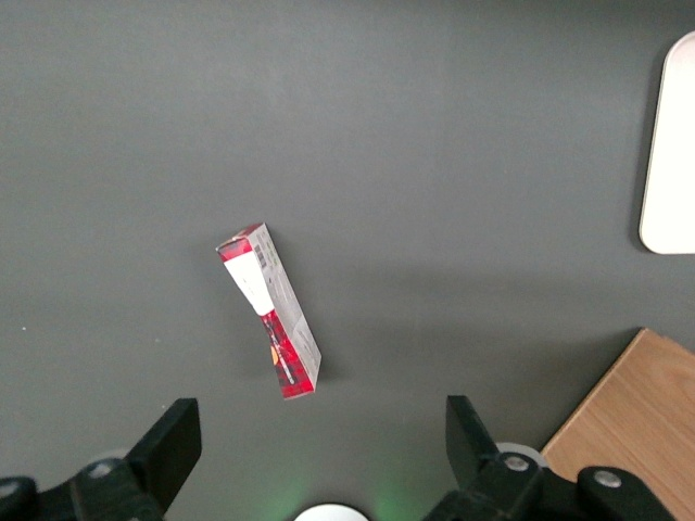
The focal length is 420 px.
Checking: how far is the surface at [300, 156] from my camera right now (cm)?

Depth: 55.2 cm.

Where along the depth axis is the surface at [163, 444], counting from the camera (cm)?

11.9 cm or so.

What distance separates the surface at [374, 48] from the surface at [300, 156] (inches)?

I get 6.3 in.

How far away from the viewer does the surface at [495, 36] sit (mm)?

Estimated at 506 mm.

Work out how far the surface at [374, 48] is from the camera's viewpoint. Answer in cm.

It's roughly 51.5 cm from the lens.

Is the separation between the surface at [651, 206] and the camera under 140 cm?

yes

